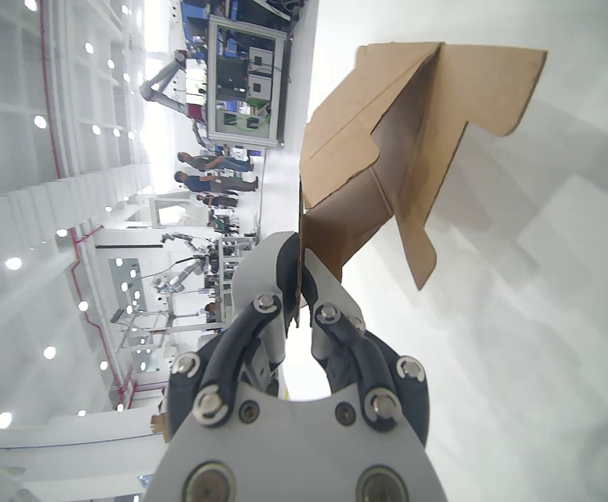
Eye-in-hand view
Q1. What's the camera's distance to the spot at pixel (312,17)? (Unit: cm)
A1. Estimated at 189.2 cm.

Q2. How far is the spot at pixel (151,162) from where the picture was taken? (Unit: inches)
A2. Depth: 234.4 in.

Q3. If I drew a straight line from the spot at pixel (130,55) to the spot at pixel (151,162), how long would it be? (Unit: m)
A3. Best guess: 2.408 m.

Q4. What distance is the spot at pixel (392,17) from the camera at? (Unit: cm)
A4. 19.2 cm.

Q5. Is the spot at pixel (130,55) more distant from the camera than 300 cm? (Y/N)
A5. Y

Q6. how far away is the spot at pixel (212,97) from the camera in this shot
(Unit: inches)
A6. Looks like 96.5 in.

